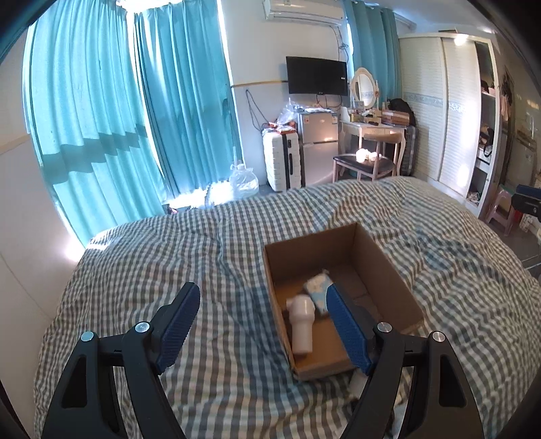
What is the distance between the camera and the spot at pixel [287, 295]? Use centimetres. Roughly 38.5 centimetres.
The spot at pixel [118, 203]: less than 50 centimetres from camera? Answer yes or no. no
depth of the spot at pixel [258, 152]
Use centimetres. About 217.0 centimetres.
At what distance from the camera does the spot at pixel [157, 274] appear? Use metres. 0.397 metres.
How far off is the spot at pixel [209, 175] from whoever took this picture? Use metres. Somewhere near 2.287 metres.
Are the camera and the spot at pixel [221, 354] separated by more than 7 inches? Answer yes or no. yes
